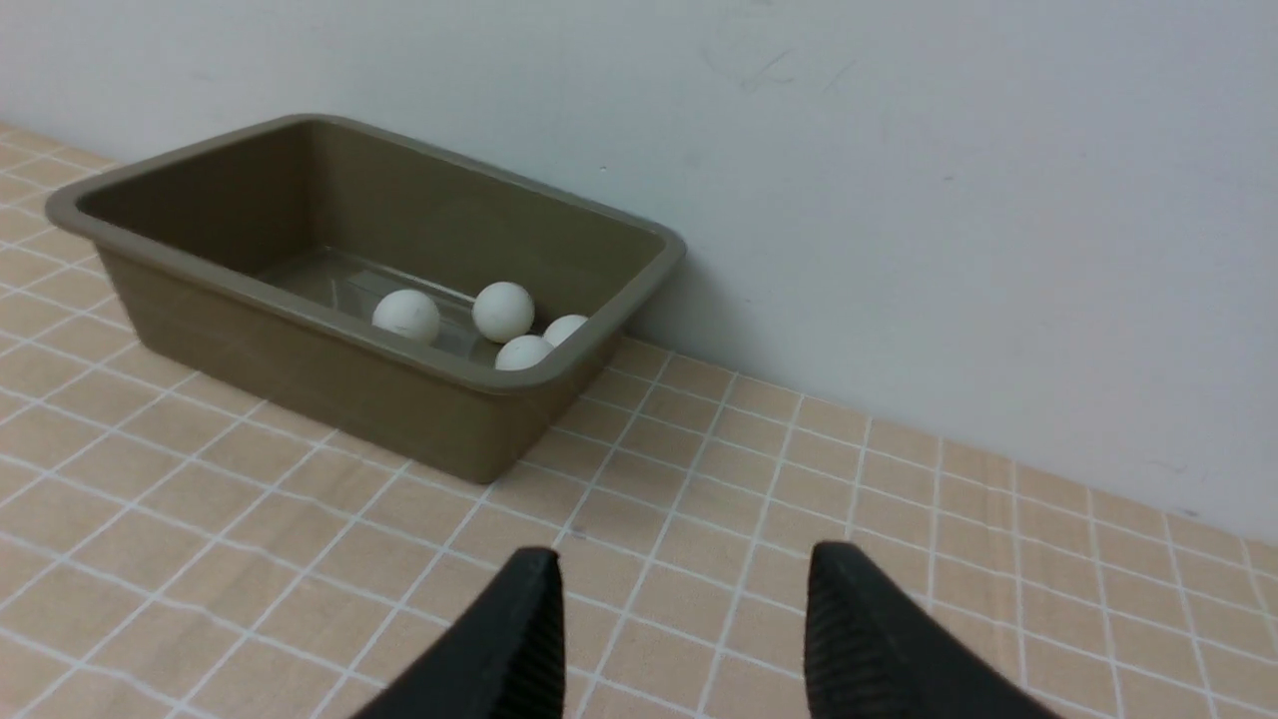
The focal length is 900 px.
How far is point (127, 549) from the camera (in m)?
0.41
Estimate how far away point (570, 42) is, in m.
0.57
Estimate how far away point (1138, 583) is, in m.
0.52
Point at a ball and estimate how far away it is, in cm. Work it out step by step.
Location: (503, 303)
Edges: (472, 312), (533, 312)
Size in the image = 533 - 472 = 61 px
True size ≈ 3.9 cm
Distance = focal length · true size / size in the image = 900 · 3.9 / 61 = 57.5 cm
